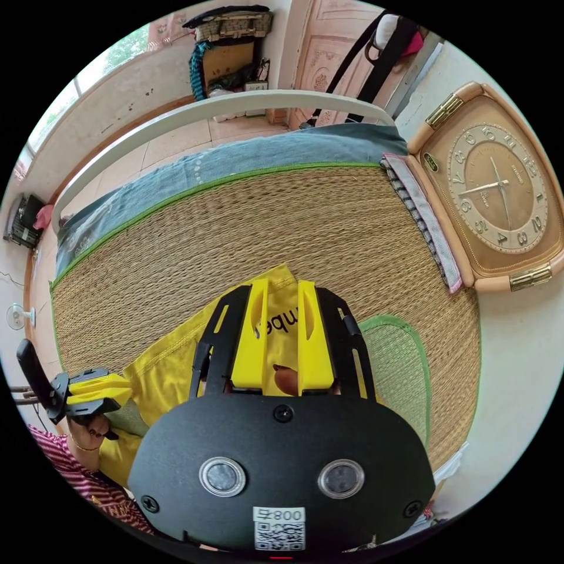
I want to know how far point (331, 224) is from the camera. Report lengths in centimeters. Depth: 24.5 centimeters.
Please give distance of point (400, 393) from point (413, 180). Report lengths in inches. Best guess: 17.7 inches.
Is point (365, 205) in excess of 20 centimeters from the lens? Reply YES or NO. YES
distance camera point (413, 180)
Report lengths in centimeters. The camera is 26.5 centimeters from point (413, 180).
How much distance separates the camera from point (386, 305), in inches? Somewhere near 9.1 inches.
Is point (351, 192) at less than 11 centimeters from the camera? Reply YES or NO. NO
